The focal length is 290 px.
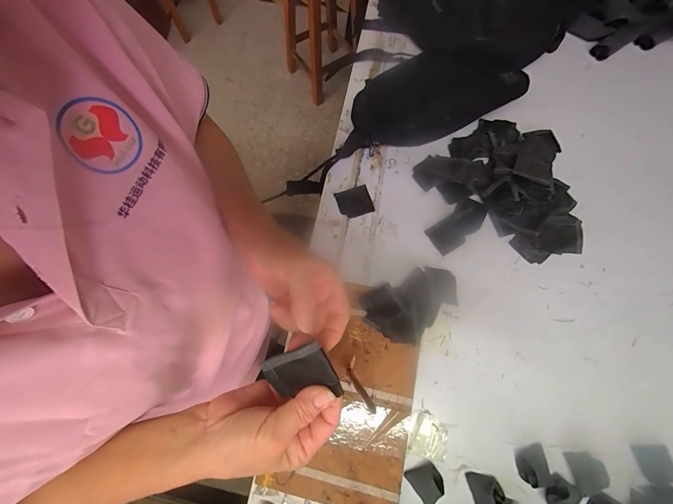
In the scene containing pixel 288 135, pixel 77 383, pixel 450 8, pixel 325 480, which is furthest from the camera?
pixel 288 135

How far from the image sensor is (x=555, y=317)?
16.68 inches

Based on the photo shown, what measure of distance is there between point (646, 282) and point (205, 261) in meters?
0.610

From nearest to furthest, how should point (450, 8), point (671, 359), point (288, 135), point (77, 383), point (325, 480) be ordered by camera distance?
point (77, 383)
point (325, 480)
point (671, 359)
point (450, 8)
point (288, 135)

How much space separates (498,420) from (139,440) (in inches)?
16.19

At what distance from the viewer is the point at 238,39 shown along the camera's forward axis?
5.850 feet

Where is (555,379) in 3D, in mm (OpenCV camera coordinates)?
(300, 175, 399)

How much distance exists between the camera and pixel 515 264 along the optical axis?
445 millimetres

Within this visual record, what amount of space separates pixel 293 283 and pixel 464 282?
0.309m

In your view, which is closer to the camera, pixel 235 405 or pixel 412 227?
pixel 235 405

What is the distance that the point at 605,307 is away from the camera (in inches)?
16.90

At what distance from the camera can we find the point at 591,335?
1.367 ft

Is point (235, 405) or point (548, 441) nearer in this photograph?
point (235, 405)

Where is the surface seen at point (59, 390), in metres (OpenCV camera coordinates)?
(-0.174, 0.087, 0.183)

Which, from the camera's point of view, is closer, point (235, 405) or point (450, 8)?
point (235, 405)

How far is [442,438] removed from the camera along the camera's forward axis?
381 millimetres

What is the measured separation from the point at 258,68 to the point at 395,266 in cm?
173.2

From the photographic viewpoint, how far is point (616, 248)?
44.8 centimetres

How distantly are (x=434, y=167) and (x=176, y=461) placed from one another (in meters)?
0.492

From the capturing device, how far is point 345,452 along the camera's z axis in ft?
1.211

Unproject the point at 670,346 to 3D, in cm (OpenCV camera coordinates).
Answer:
(47.7, 13.4, 41.6)

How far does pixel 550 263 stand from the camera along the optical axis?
0.445 m

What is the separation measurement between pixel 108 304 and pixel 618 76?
2.719ft
